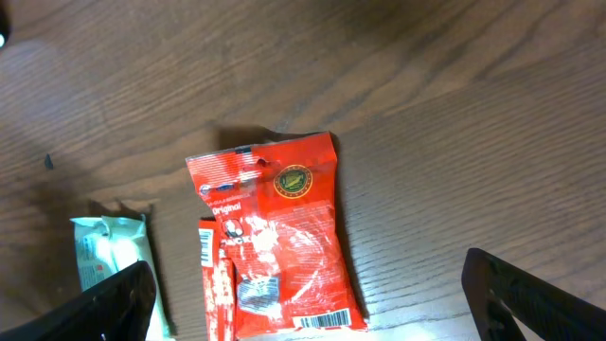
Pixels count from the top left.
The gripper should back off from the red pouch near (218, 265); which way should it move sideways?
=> right
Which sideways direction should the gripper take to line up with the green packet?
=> left
